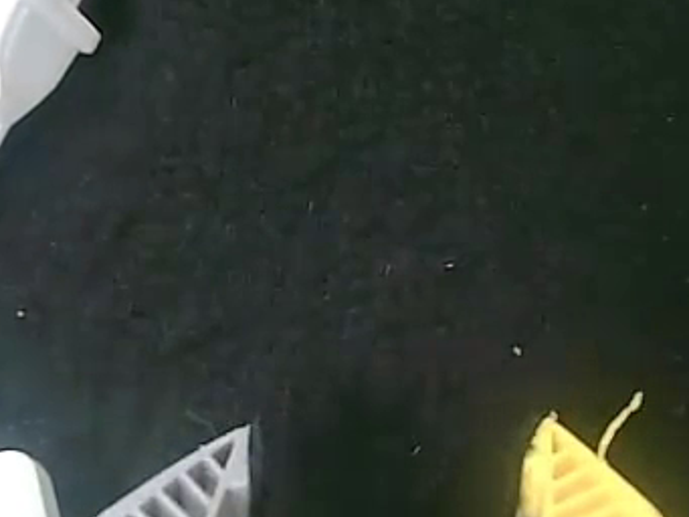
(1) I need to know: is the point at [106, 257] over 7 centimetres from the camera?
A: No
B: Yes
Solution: B: Yes
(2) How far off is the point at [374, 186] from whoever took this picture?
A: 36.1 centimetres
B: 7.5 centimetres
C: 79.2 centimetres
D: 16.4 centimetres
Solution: D: 16.4 centimetres
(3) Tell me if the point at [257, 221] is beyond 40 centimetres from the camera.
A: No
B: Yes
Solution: A: No
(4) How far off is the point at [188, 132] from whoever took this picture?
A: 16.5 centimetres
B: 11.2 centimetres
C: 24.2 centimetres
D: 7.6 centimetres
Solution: A: 16.5 centimetres
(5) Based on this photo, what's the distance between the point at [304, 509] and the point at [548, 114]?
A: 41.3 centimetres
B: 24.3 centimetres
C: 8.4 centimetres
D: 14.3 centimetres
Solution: C: 8.4 centimetres
